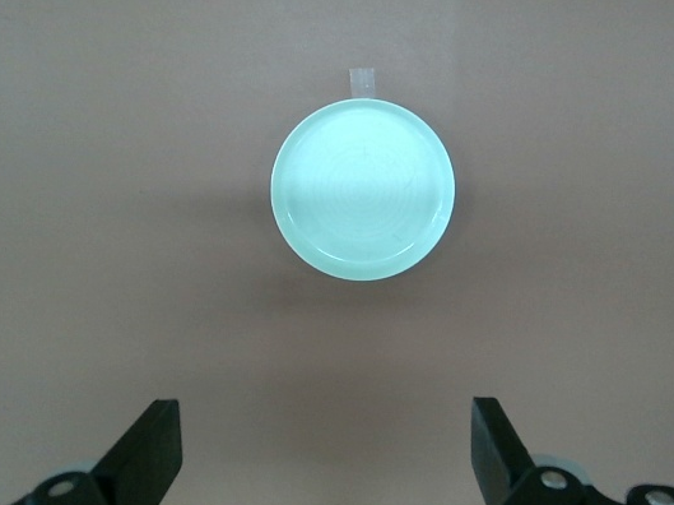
Q: For avoiding the green plate at column 363, row 190, which lateral direction is correct for the gripper?
[A] right
[B] left
A: B
Q: what's the camera-frame offset from the small tape strip at column 362, row 80 to the green plate at column 363, row 190 (left/right, up/down, forward/back)?
[A] right: 2mm / down: 106mm / forward: 25mm
[B] right: 2mm / up: 106mm / forward: 25mm
A: A
